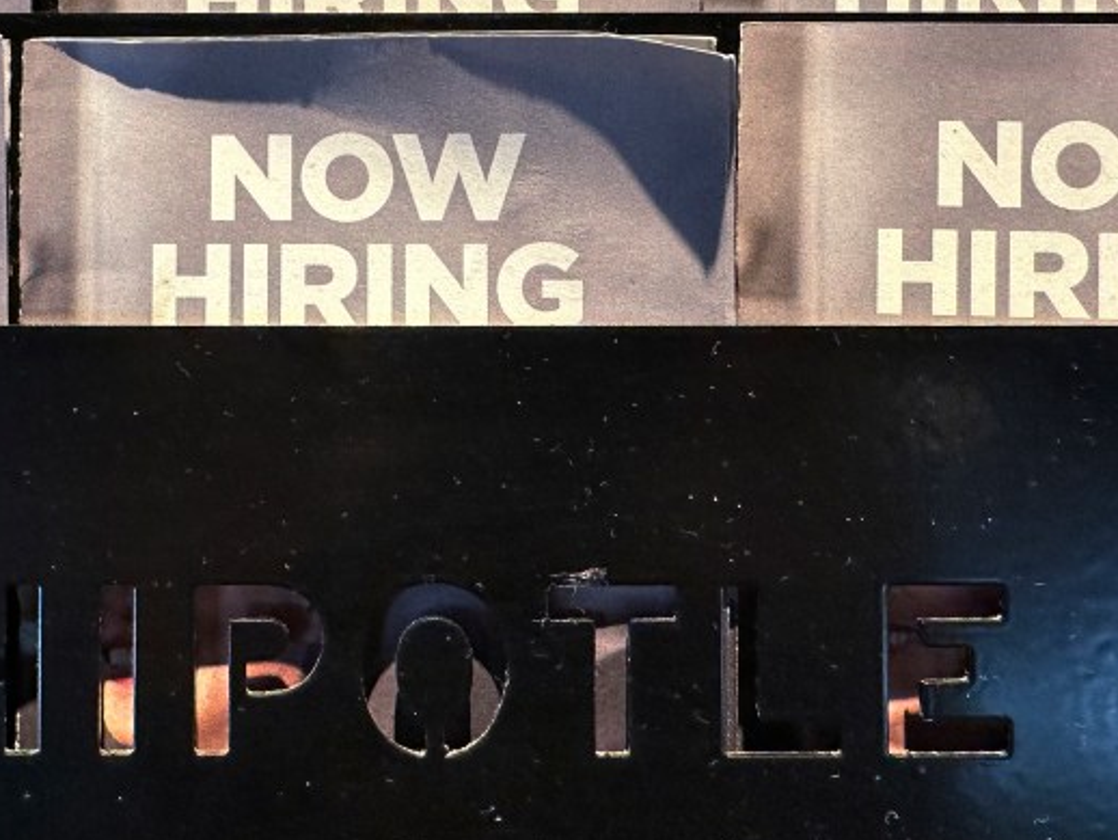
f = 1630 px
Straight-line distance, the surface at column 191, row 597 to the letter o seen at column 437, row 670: 42 mm.
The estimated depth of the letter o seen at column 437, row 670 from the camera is 265 mm.
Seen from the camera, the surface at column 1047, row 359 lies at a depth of 263 mm.
